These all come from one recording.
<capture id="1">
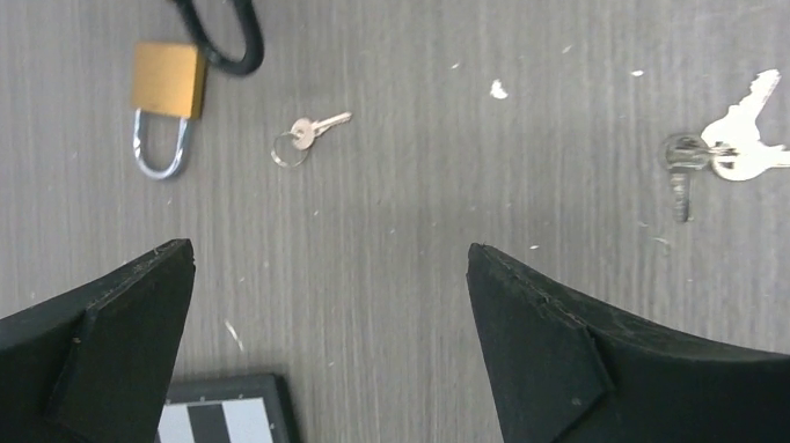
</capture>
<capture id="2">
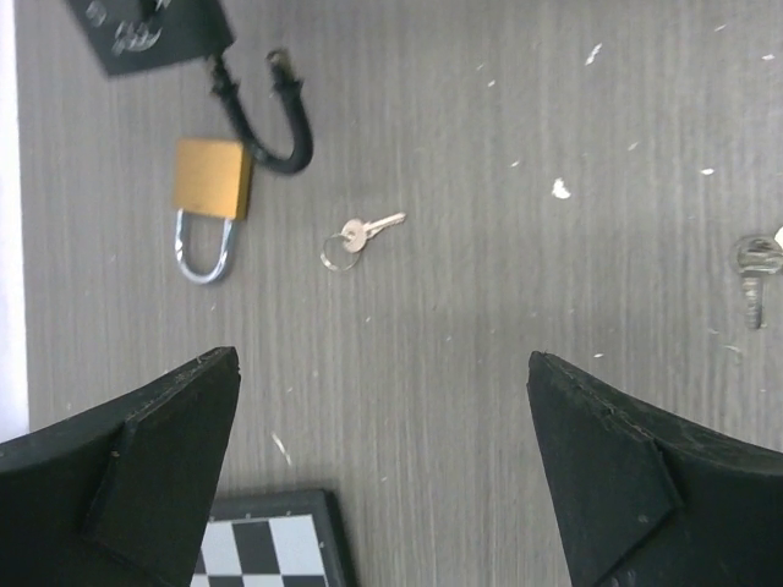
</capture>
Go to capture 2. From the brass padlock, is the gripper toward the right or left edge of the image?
right
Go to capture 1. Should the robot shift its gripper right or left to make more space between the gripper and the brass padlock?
right
